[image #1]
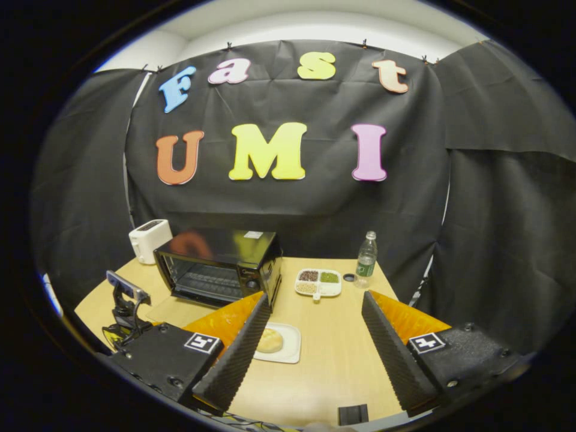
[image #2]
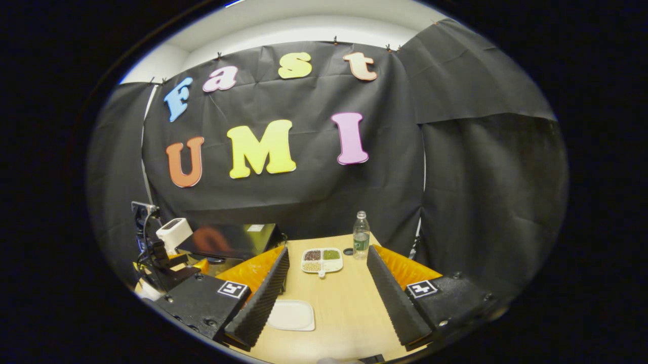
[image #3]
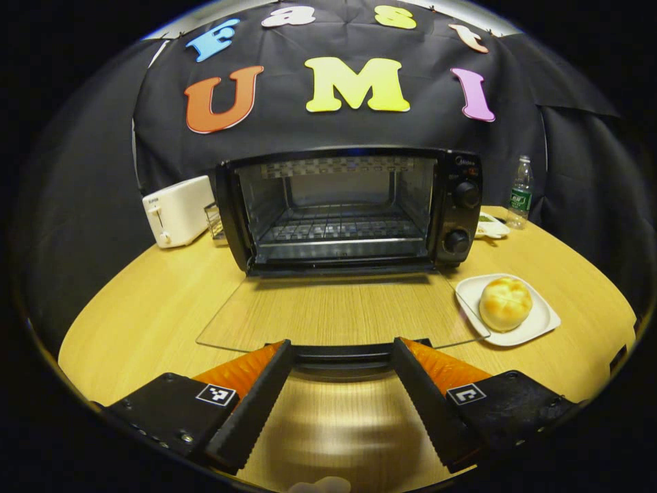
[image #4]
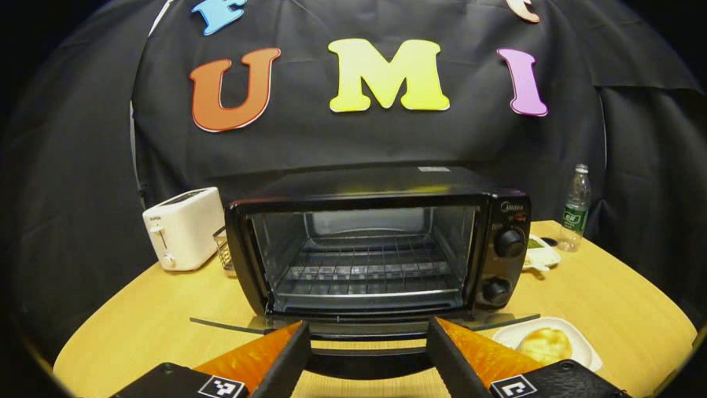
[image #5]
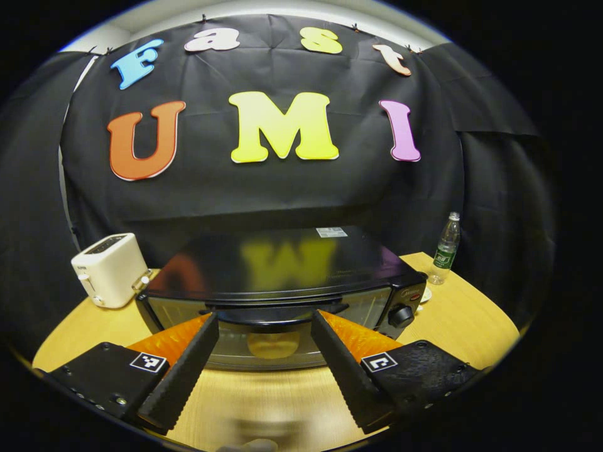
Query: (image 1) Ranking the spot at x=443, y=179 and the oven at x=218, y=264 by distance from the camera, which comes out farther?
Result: spot at x=443, y=179
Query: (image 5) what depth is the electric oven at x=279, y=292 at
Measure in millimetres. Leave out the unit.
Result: 174
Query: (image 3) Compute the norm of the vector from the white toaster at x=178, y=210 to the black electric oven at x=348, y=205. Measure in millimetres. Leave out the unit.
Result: 398
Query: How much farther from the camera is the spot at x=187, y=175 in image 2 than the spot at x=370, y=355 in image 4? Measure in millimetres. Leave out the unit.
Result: 539
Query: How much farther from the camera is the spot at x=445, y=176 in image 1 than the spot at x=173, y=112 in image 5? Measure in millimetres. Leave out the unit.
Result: 264
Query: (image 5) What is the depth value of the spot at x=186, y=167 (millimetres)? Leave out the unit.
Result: 490
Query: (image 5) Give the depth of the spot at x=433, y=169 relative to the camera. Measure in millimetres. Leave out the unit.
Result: 688
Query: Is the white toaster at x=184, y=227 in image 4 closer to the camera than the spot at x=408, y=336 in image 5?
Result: No.
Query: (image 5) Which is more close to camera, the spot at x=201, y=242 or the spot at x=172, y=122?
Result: spot at x=201, y=242
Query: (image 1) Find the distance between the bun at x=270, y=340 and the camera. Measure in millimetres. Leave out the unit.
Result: 375
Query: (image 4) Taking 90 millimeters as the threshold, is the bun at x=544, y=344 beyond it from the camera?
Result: Yes.
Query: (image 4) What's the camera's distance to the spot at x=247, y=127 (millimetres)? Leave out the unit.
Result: 643
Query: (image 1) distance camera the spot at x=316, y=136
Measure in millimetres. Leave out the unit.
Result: 792
